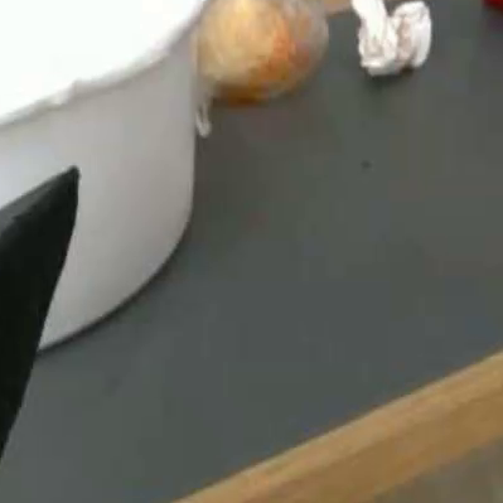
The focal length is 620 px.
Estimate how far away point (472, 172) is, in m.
0.339
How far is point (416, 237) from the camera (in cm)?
29.6
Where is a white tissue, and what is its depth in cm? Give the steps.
Pixel: (396, 39)
Opposite edges: (359, 29), (430, 19)
Apparent span = sqrt((430 - 359)**2 + (29 - 19)**2) = 72 px
Physical span ~ 5.5 cm
Distance from the camera = focal length * physical span / apparent span = 620 * 5.5 / 72 = 47.4 cm
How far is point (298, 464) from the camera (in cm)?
19.7
